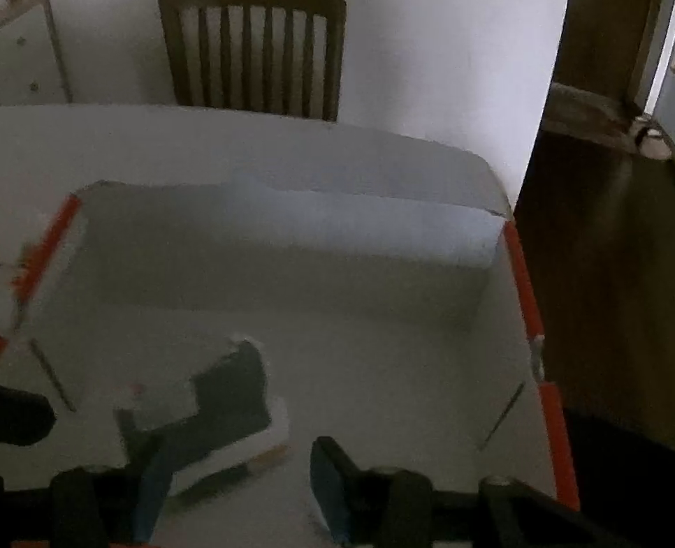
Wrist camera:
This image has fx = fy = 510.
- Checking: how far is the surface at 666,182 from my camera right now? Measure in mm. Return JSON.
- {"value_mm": 2078}
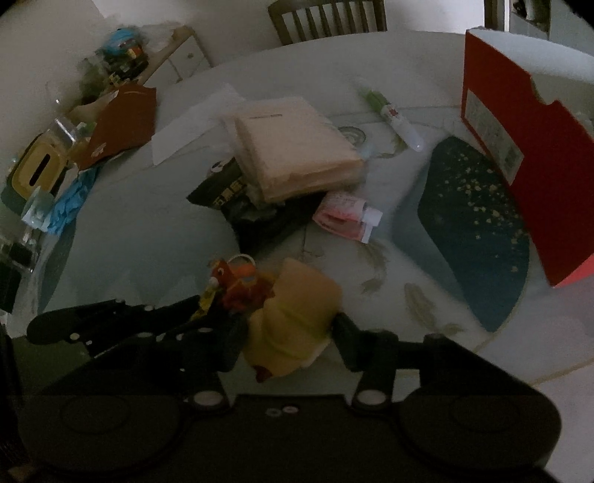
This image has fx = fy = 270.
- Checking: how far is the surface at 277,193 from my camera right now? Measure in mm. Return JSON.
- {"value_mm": 189}
